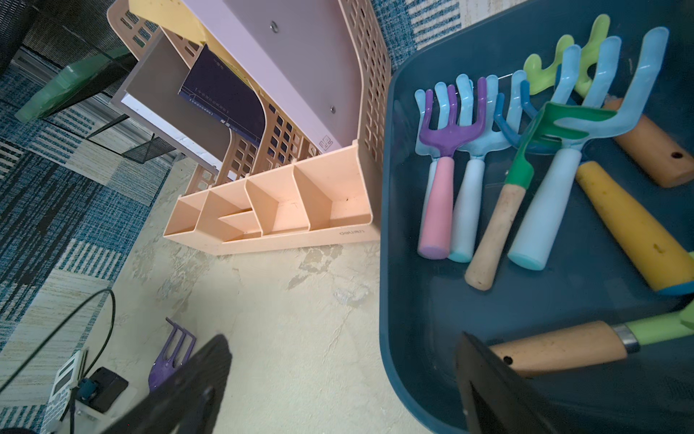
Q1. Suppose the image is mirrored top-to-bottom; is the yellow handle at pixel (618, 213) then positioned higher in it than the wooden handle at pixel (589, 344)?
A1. no

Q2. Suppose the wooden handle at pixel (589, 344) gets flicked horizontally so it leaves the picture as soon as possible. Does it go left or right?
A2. right

